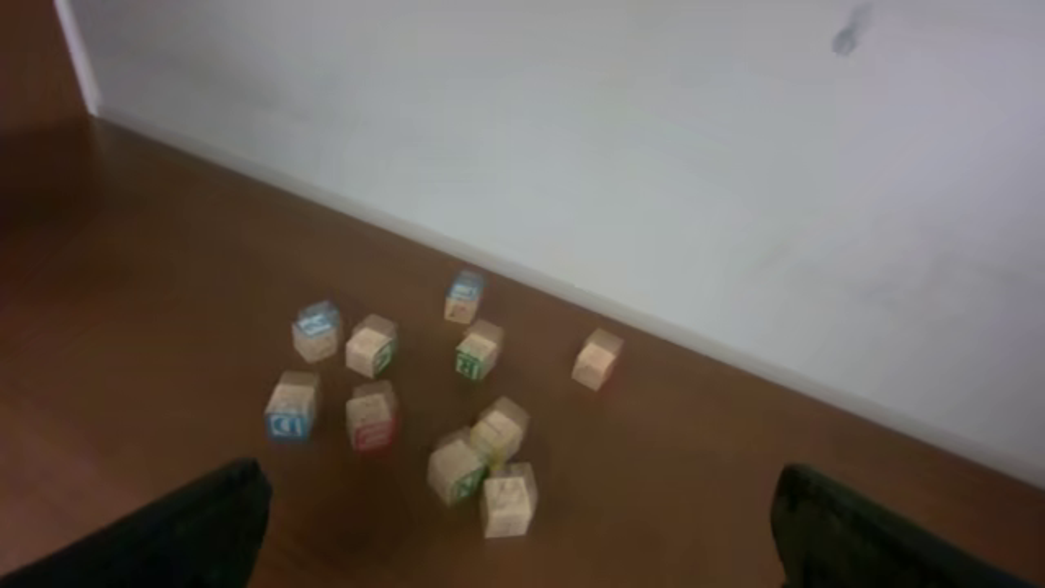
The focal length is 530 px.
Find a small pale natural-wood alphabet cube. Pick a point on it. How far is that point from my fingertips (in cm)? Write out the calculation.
Where the fingertips would meet: pixel (516, 487), depth ~ 9.5 cm
Small pale natural-wood alphabet cube: pixel (371, 343), depth ~ 49.0 cm
Forward = object depth - fingertip depth = 49.0 - 9.5 = 39.5 cm
Right of the fingertips ~ -13.5 cm
Down from the fingertips ~ 1.2 cm
Straight-line distance = sqrt(forward**2 + right**2 + down**2) = sqrt(39.5**2 + (-13.5)**2 + 1.2**2) = 41.8 cm
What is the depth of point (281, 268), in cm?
61.7
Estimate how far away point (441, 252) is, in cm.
70.9
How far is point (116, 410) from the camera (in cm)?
41.9
